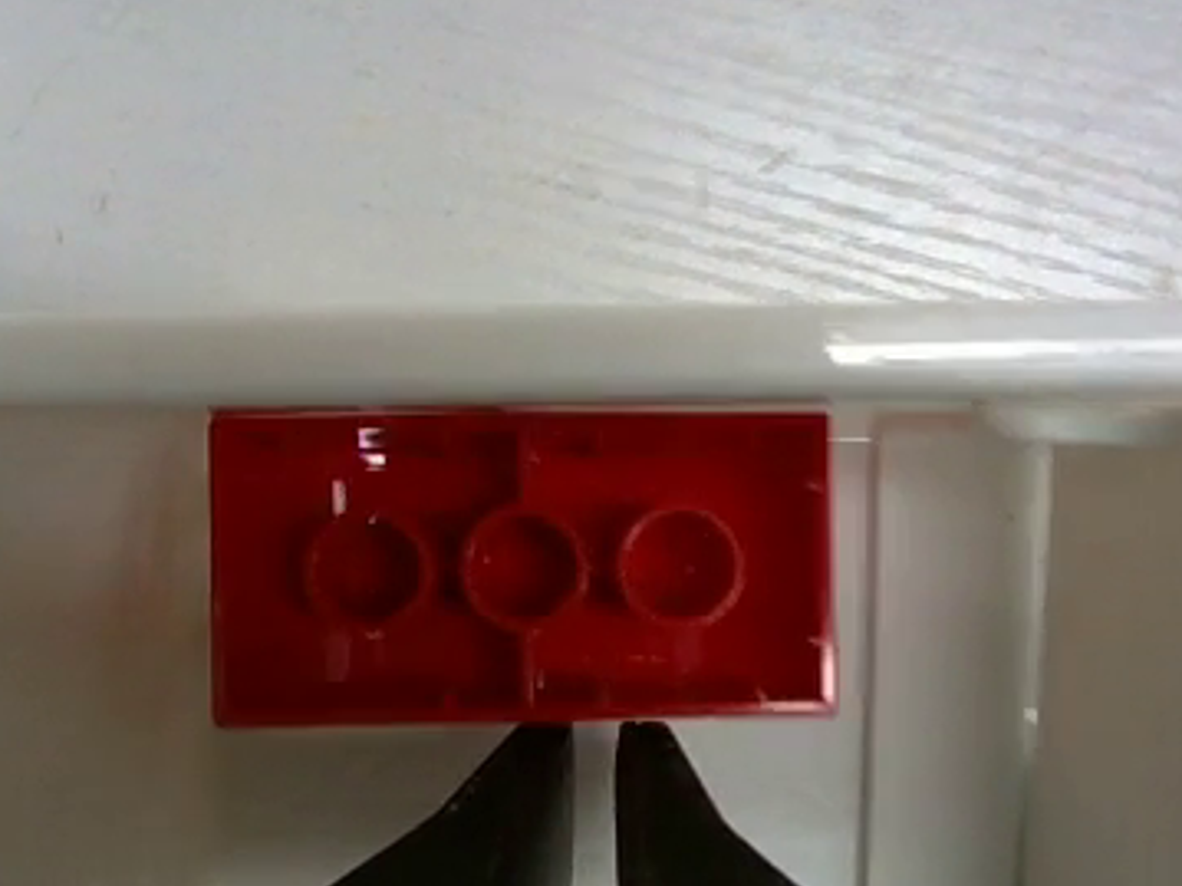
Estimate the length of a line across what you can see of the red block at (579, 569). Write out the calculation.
Physical size ≈ 6.1 cm
Opposite edges: (212, 569), (828, 569)
Apparent size = 828 − 212 = 616 px
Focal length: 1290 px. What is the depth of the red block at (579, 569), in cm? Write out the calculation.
Distance = focal length × physical size ÷ apparent size = 1290 × 6.1 ÷ 616 = 12.8 cm
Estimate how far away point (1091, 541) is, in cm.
15.2
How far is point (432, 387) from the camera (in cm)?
7.2
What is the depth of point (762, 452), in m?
0.128
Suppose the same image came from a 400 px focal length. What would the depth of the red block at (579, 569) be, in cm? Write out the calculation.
Distance = focal length × physical size ÷ apparent size = 400 × 6.1 ÷ 616 = 4.0 cm
